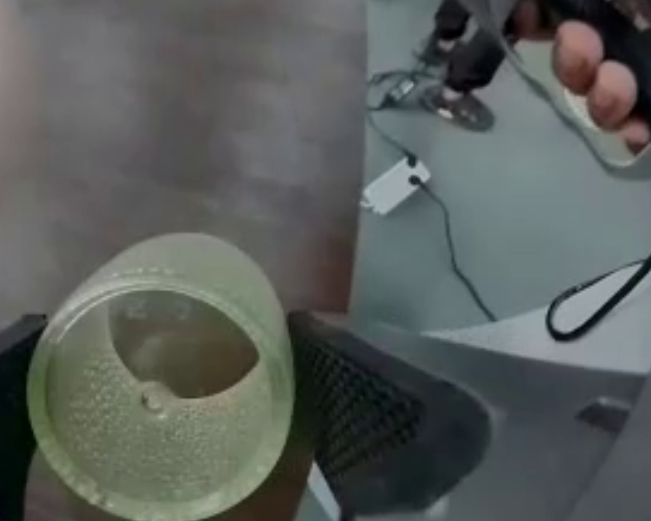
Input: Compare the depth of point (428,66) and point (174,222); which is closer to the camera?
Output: Point (174,222).
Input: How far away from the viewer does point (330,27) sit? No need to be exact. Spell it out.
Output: Twelve inches.
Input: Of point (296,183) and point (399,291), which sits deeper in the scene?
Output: Point (399,291).
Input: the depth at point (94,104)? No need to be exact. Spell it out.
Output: Eight inches.
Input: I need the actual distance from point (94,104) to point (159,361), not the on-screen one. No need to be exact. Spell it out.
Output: Nine inches.
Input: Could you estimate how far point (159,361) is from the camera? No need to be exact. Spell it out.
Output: Three inches.
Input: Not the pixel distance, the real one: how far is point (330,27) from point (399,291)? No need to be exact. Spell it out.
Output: Thirty-nine inches.
